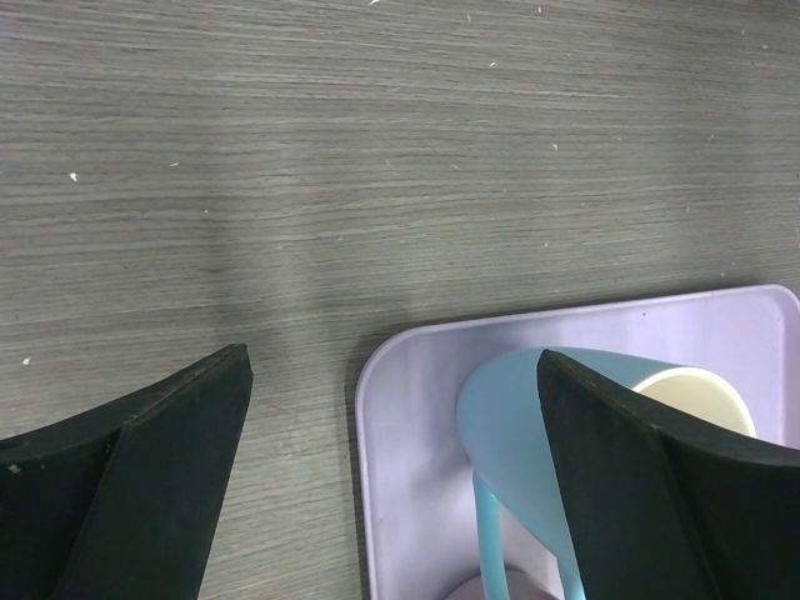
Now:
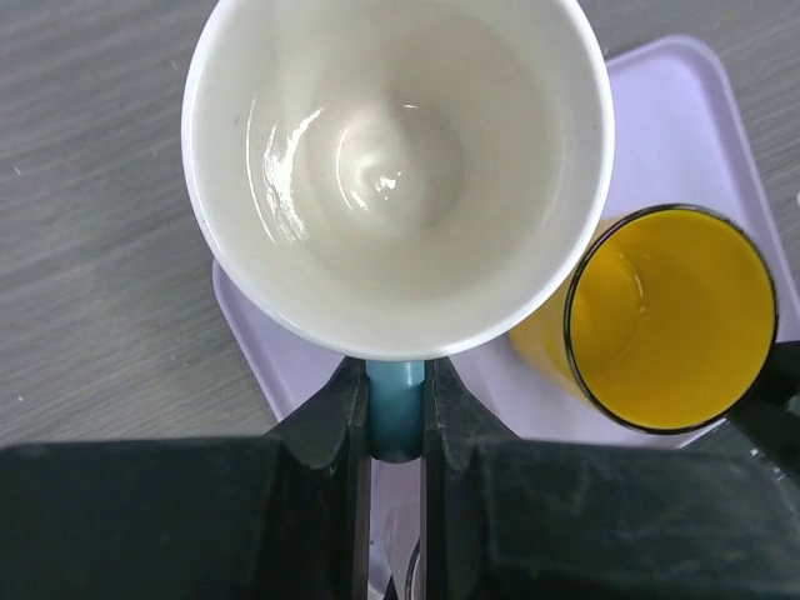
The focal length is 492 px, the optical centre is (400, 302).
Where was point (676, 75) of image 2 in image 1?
[770, 314]
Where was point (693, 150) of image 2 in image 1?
[764, 381]
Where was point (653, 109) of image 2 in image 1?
[746, 336]
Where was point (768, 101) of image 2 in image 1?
out of view
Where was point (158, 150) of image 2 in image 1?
[345, 235]
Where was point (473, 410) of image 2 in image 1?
on the gripper
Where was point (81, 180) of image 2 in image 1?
[263, 239]
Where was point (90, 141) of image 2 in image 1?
[286, 204]
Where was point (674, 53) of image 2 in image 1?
[775, 296]
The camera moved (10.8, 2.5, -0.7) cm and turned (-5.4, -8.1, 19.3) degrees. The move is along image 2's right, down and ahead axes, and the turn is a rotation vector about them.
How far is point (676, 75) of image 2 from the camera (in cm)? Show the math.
Same point in image 1: (770, 314)
Lens distortion: small
Corrected for the turn = (770, 314) rotated by (5.4, 8.1, -19.3) degrees = (870, 113)
Shift in x = 870 − 676 = 194 px
Pixels from centre = 870 − 400 = 470 px
Depth = (focal length × move right − pixels from centre × move ahead) ÷ shift = (492 × 10.8 − 470 × (-0.7)) ÷ 194 = (5313.6 − (-329)) ÷ 194 = 5642.6 ÷ 194 = 29.1 cm
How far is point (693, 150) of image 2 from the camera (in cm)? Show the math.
Same point in image 1: (764, 381)
Lens distortion: small
Corrected for the turn = (764, 381) rotated by (5.4, 8.1, -19.3) degrees = (883, 189)
Shift in x = 883 − 693 = 190 px
Pixels from centre = 883 − 400 = 483 px
Depth = (focal length × move right − pixels from centre × move ahead) ÷ shift = (492 × 10.8 − 483 × (-0.7)) ÷ 190 = (5313.6 − (-338.1)) ÷ 190 = 5651.7 ÷ 190 = 29.7 cm
